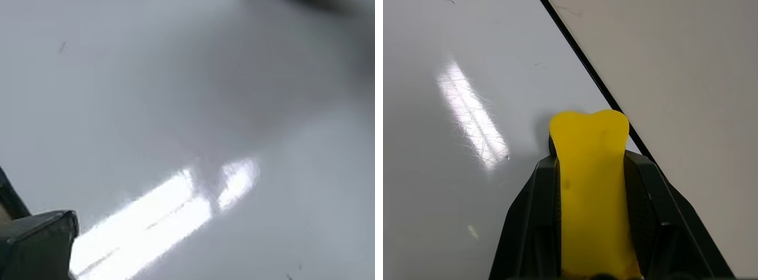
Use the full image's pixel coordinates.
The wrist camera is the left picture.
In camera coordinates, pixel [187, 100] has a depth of 22 centimeters.
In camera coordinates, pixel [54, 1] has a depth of 22 centimeters.
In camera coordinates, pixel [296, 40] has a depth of 26 centimeters.
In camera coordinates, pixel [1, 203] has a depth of 17 centimeters.
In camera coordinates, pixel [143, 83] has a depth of 21 centimeters.
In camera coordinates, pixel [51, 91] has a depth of 20 centimeters.
